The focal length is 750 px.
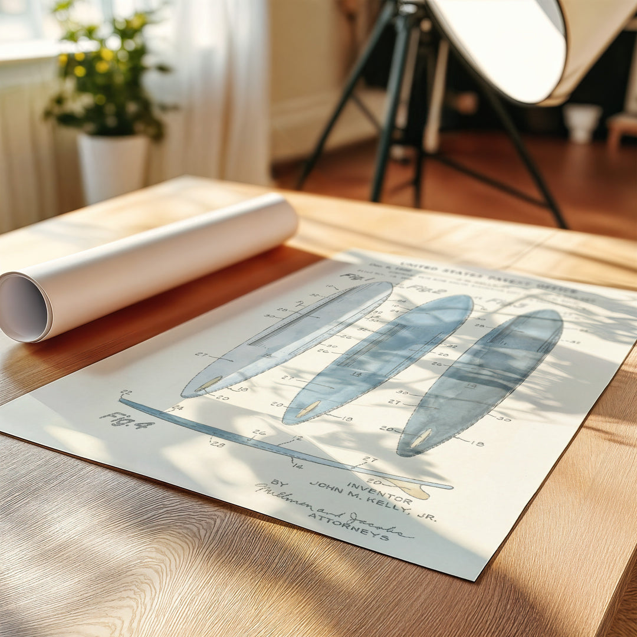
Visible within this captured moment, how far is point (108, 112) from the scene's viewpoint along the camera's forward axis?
2.34 m

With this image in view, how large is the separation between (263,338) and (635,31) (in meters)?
3.78

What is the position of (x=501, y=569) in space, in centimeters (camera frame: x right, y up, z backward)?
(10, -14, -43)

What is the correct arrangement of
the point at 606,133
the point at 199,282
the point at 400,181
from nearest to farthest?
1. the point at 199,282
2. the point at 400,181
3. the point at 606,133

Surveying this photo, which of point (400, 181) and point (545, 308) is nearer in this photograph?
point (545, 308)

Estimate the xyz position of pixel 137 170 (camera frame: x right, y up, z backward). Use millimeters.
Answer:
(-572, 466, -2379)

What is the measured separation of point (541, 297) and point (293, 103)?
2.81 meters

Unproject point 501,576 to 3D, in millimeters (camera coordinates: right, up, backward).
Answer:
(103, -146, -425)

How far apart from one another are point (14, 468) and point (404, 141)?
79.5 inches

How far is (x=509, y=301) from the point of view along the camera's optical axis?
823mm

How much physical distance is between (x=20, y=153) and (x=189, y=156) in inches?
26.1

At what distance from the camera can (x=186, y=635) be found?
1.27 feet

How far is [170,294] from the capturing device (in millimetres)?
865

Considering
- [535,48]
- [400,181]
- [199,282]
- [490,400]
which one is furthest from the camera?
[400,181]

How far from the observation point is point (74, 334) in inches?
29.7

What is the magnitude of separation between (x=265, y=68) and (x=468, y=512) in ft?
8.46

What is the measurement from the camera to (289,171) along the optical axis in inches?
134

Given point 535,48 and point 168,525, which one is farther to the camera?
point 535,48

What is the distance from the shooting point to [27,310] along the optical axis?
2.45ft

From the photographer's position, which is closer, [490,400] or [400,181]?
[490,400]

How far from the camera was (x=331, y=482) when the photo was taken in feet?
1.65

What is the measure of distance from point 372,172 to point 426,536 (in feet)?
10.0

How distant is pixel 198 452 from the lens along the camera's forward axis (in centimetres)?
54
